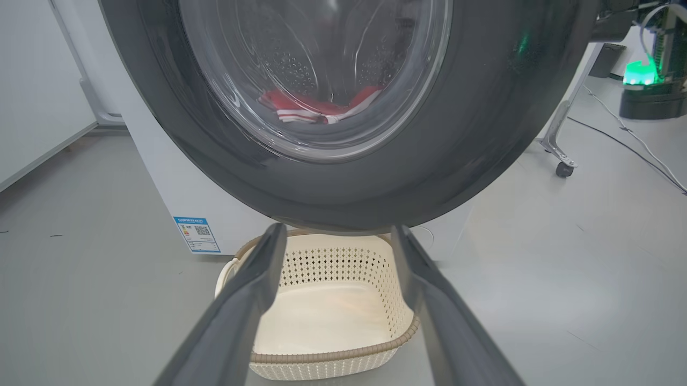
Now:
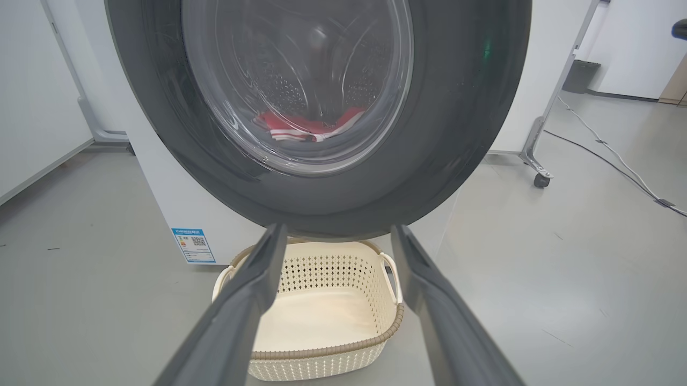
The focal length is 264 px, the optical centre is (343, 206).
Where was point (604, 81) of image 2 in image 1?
[628, 64]
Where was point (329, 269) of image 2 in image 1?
[340, 262]
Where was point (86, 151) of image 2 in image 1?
[90, 135]
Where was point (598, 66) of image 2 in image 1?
[623, 49]
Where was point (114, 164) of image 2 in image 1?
[118, 148]
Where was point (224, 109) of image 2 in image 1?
[224, 84]
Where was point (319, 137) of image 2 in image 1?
[331, 119]
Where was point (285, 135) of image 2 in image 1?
[294, 116]
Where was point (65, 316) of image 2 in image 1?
[67, 305]
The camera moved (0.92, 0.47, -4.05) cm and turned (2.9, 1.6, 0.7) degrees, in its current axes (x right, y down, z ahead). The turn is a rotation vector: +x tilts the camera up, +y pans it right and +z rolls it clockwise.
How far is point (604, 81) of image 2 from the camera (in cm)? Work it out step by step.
Match in image 1: (628, 64)
Lens distortion: too large to triangulate
Depth by eye ≈ 250.4 cm
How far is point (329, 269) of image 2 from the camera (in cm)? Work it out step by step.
Match in image 1: (340, 262)
Lens distortion: small
Without the rotation = (340, 262) rotated by (-2.9, -1.6, -0.7) degrees = (333, 276)
Parallax in y = 276 − 269 = 7 px, too small to triangulate
Depth by eye ≈ 56.3 cm
